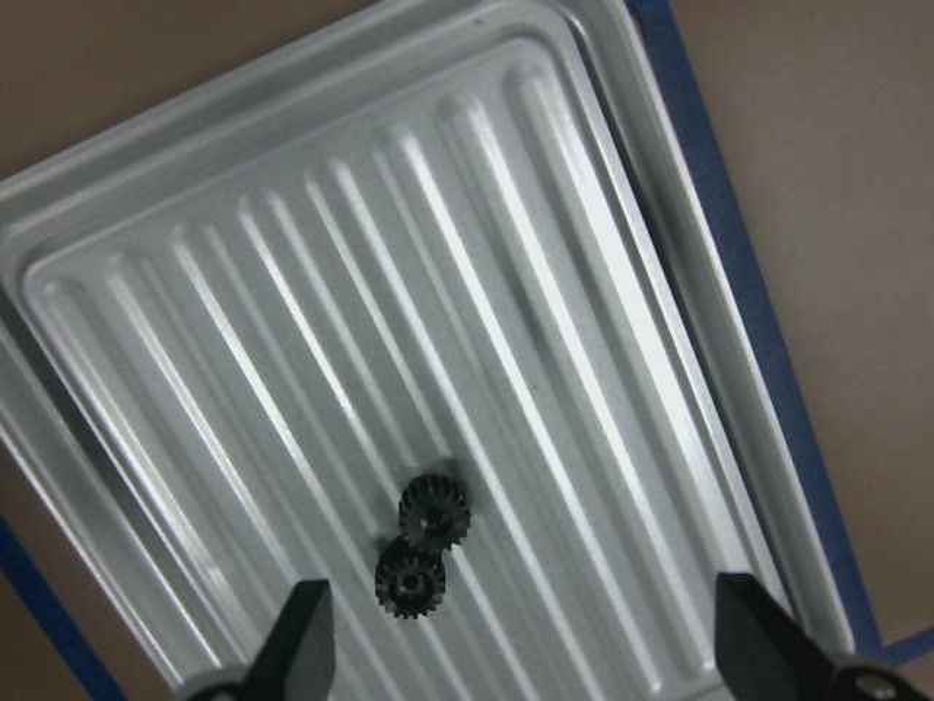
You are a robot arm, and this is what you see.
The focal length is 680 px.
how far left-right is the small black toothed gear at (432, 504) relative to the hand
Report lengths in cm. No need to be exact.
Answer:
2 cm to the left, more or less.
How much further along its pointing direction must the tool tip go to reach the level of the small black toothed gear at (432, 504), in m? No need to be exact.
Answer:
About 0.04 m, forward only.
